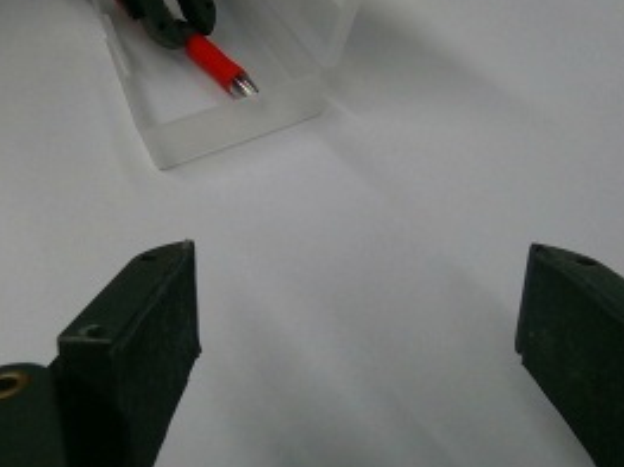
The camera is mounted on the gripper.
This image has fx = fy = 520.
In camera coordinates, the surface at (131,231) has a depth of 0.178 m.
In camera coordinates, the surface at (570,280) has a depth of 0.085 m.
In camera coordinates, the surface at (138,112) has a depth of 0.212 m.
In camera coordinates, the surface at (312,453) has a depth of 0.128 m.
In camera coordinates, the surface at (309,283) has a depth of 0.159 m.
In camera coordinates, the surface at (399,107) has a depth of 0.206 m.
